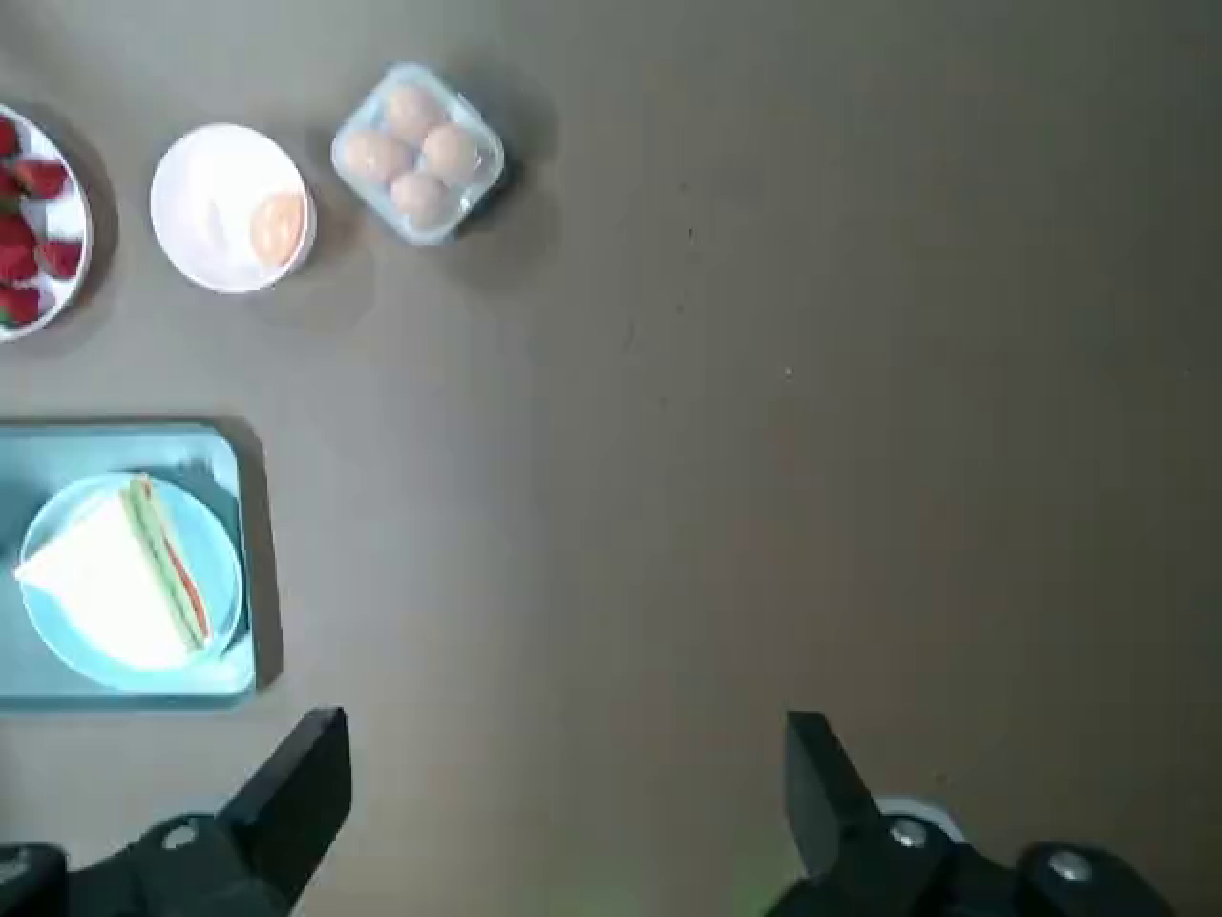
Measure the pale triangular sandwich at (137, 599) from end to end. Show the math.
Actual span ≈ 14.1 cm
Opposite edges: (77, 521), (186, 662)
Span in the image = sqrt((186 - 77)^2 + (662 - 521)^2) = 178 px
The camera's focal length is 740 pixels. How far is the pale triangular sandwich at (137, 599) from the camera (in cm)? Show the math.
Distance from the camera = focal length * actual span / span in the image = 740 * 14.1 / 178 = 58.6 cm
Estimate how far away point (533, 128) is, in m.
0.572
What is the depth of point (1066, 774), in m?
0.644
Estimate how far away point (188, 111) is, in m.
0.574
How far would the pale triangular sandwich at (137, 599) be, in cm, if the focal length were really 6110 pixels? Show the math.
Distance from the camera = focal length * actual span / span in the image = 6110 * 14.1 / 178 = 484.0 cm
